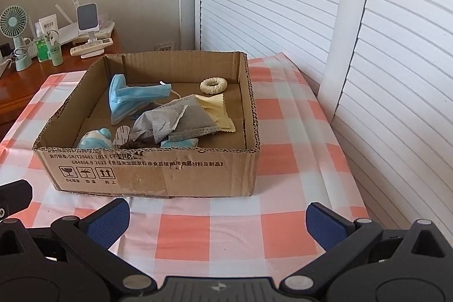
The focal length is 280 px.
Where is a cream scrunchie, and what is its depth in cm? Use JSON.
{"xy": [214, 85], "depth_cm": 46.8}
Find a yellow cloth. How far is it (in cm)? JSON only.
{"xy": [214, 105], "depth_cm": 39.8}
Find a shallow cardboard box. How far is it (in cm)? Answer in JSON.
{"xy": [220, 168], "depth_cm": 27.1}
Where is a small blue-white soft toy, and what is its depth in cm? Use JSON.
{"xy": [98, 138], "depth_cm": 30.0}
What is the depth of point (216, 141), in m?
0.35
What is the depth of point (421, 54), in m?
0.27
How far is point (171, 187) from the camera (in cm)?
29.1
